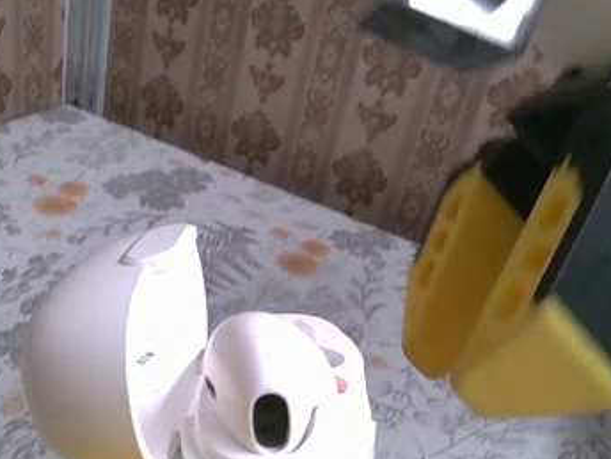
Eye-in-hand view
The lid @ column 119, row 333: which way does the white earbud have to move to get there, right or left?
Left
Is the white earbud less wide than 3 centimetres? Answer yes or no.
Yes
